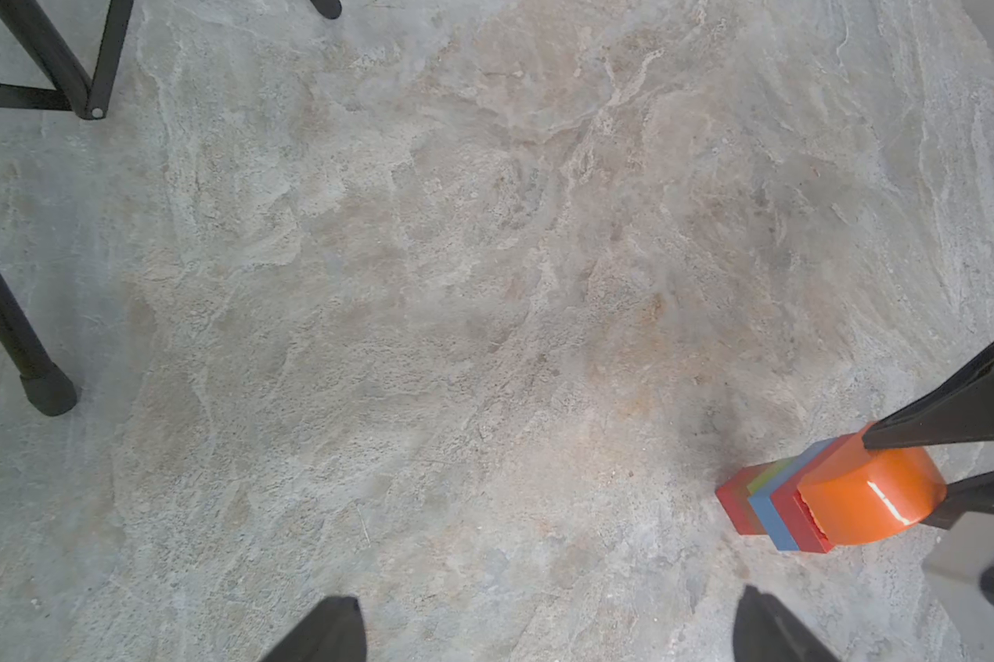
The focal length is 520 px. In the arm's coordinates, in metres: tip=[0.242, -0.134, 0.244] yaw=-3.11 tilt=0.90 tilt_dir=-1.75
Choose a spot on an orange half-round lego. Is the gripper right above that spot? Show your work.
Orange half-round lego: at (868, 494)
Going straight down, the gripper lands at: (453, 572)
Gap right in the image: about 0.184 m
Gap up in the image: about 0.032 m
Image right, in the arm's axes = (cos(yaw), sin(yaw)) = (cos(-3.11), sin(-3.11)) = (-1.000, -0.032)
Image up, in the arm's axes = (-sin(yaw), cos(yaw)) = (0.032, -1.000)
Move = gap right * image right + gap up * image up = 0.184 * (-1.000, -0.032) + 0.032 * (0.032, -1.000) = (-0.183, -0.038) m
Target = tip + move = (0.242, -0.134) + (-0.183, -0.038) = (0.059, -0.172) m
Distance to move = sqrt((-0.183)^2 + (-0.038)^2) = 0.187 m
Lined up (within 0.02 m)? 0.187 >= 0.02, so no
